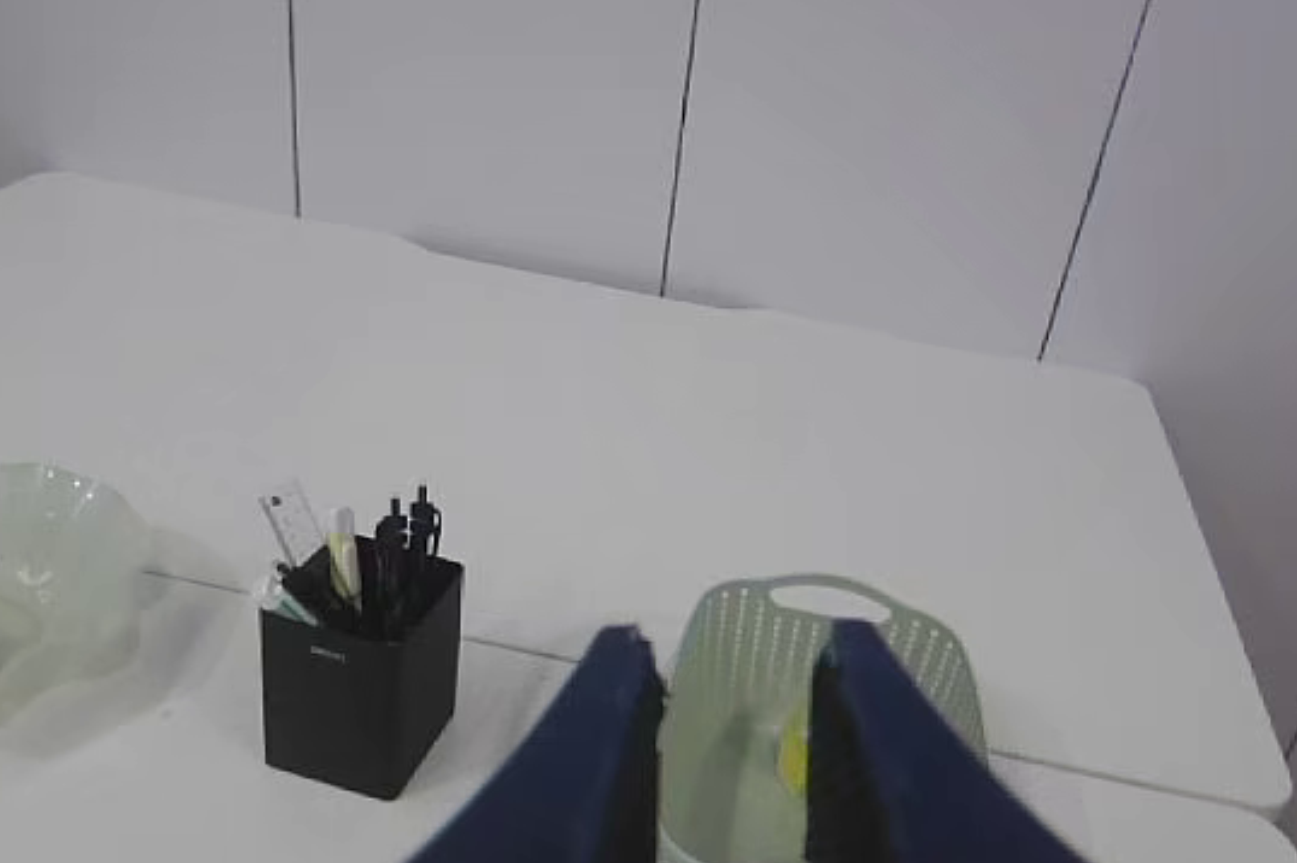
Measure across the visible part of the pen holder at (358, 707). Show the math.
Real size ≈ 9.7 cm
Opposite edges: (263, 678), (456, 678)
Size in the image = 456 - 263 = 193 px
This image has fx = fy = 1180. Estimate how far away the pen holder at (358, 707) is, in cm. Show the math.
Depth = focal length * real size / size in the image = 1180 * 9.7 / 193 = 59.3 cm
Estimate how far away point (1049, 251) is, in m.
1.14
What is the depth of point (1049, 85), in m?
1.07
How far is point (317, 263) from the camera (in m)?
1.18
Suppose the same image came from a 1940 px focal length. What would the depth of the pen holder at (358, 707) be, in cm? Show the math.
Depth = focal length * real size / size in the image = 1940 * 9.7 / 193 = 97.5 cm
